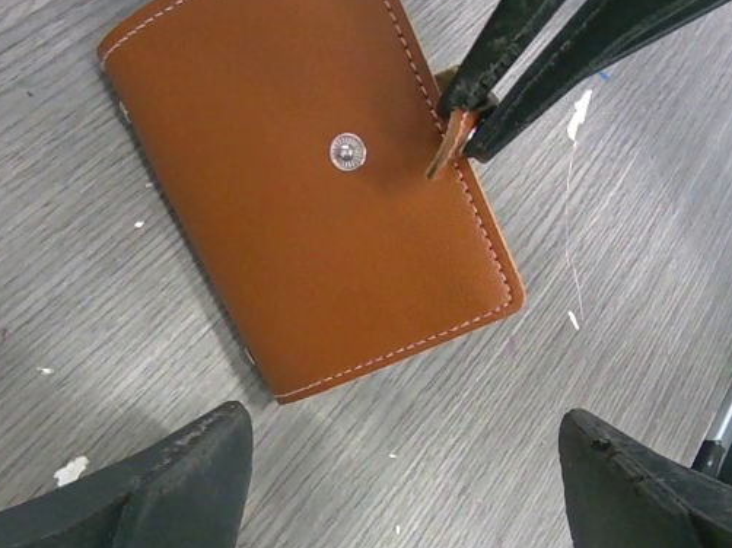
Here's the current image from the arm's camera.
- lateral correction for the card holder located at column 279, row 94 (inches): left by 1
